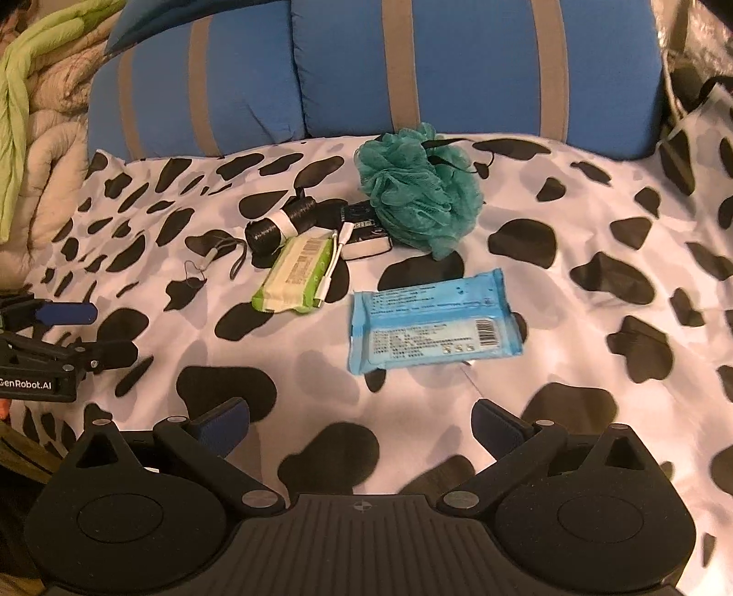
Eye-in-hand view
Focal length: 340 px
Along the optical axis, what's the offset from pixel (547, 69) to pixel (114, 254)? I need it in centimetres. Round it. Format: JSON
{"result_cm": 15}
Pixel (303, 194) is how far from the camera? I need it in centimetres. Round it. Format: JSON
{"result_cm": 39}
Work out how far pixel (207, 159) is from the camera's viewpoint. I need it in centimetres. Round it. Format: JSON
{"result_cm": 60}
Can you estimate how far pixel (114, 254) is from pixel (547, 69)? I need it in centimetres. Round it. Format: JSON
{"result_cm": 74}
So which is further, pixel (477, 464) or pixel (241, 72)? Format: JSON
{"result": "pixel (241, 72)"}
how far away is pixel (296, 406) from the camera in this shot
I need it in centimetres. Round it. Format: JSON
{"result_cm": 25}
